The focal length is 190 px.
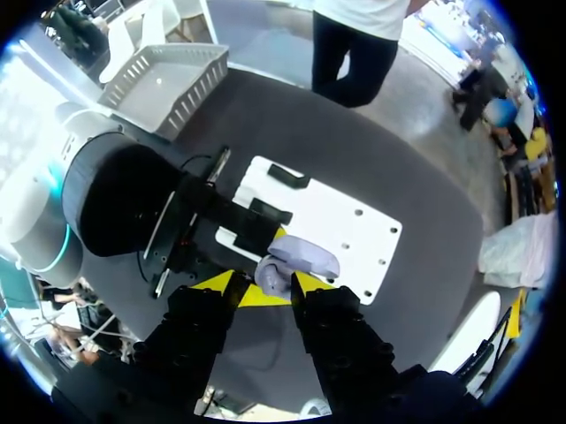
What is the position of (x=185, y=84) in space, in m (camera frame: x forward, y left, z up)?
(0.346, 0.210, 0.295)

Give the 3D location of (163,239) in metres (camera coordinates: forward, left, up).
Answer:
(0.109, 0.073, -0.022)

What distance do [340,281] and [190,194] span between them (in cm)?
26.3

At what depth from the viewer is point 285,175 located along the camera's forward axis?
27.9 cm

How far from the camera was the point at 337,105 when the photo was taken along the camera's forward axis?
32.5cm

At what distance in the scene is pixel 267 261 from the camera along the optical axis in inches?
4.53

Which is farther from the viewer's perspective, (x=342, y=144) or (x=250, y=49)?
(x=250, y=49)

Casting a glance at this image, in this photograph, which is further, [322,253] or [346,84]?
[346,84]

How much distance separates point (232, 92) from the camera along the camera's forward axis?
33.5cm

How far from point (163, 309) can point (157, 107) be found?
446mm

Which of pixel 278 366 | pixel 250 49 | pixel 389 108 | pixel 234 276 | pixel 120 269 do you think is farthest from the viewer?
pixel 250 49

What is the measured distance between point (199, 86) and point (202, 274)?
33.9cm

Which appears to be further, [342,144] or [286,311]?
[342,144]

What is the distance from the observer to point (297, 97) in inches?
12.94

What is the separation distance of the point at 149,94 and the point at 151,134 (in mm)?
154

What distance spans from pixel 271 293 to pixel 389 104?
5.180ft

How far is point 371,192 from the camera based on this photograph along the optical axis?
298mm

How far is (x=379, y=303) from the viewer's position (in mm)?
270

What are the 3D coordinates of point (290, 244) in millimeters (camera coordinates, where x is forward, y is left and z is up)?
(107, -11, -22)

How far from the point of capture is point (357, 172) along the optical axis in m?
0.30

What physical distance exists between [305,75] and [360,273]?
1.36 metres

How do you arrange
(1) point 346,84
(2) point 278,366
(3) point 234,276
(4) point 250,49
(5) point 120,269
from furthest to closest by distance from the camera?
1. (4) point 250,49
2. (1) point 346,84
3. (5) point 120,269
4. (2) point 278,366
5. (3) point 234,276

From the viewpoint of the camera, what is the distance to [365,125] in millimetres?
317
